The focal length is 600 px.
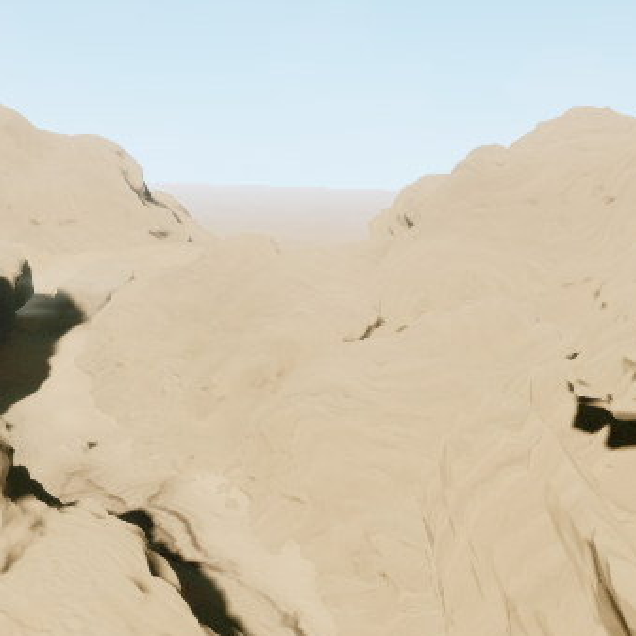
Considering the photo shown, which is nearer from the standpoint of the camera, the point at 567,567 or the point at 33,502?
the point at 567,567

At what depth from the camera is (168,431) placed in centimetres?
4767

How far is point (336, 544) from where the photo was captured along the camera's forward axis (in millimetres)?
33661

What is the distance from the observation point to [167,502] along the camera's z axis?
137 ft

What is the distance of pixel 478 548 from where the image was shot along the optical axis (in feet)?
49.2

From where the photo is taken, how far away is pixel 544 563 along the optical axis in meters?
13.1

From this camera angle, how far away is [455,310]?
3870 centimetres

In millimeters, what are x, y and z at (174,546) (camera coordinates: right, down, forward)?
(-8970, 14168, 37754)

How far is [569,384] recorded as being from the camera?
1659 centimetres

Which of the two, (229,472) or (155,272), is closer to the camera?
(229,472)

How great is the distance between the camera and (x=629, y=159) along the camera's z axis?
44.2 m

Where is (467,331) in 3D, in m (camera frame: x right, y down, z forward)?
(9.21, 0.78, 37.88)

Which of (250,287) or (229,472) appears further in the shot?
(250,287)

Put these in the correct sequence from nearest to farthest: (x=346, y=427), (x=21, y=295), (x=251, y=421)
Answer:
(x=346, y=427) → (x=251, y=421) → (x=21, y=295)

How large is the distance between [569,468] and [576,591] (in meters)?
2.33

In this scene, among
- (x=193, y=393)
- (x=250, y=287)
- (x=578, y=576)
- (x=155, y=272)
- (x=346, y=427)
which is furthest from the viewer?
(x=155, y=272)

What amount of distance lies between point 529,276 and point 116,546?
106 feet

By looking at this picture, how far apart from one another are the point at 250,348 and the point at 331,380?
32.0 ft

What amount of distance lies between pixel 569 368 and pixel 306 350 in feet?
93.1

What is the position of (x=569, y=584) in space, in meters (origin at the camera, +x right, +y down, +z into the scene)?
(4.99, 5.30, 12.38)

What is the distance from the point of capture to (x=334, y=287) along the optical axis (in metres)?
47.9

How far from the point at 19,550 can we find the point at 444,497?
19211 mm

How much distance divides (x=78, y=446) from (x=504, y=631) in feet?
133
